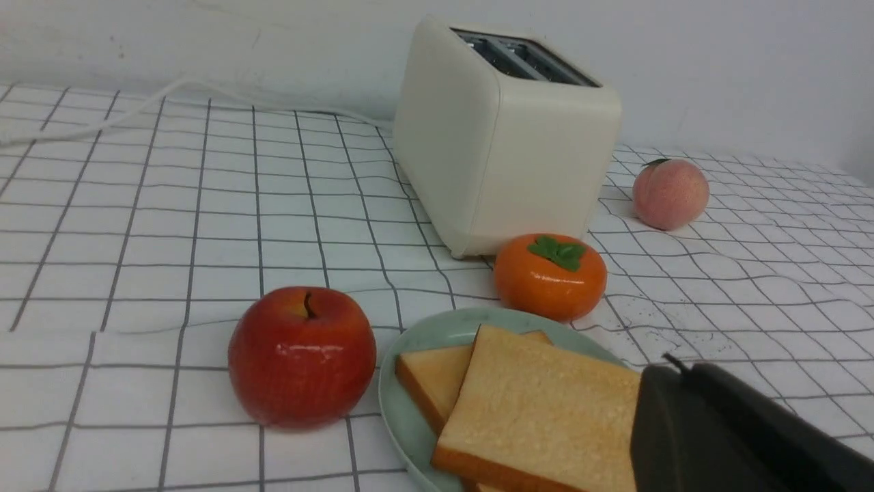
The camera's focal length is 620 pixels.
1. which is smaller irl, the toaster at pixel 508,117 or the orange persimmon
the orange persimmon
2. Quick check: is the red apple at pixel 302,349 too wide for fingers that open to 10 cm?
no
3. Would carrying the red apple to the orange persimmon move it farther from the camera or closer to the camera?
farther
4. Which way must the red apple move to be centred horizontally in the photo, right or left?
right
5. Moving the red apple toward the plate at pixel 447,329: is that a move to the left or to the right in this view?
right
6. To end up at the red apple, should the orange persimmon be nudged left or right?
left
7. In the wrist camera image, does the red apple need to be moved right or left to be at the toaster?
right
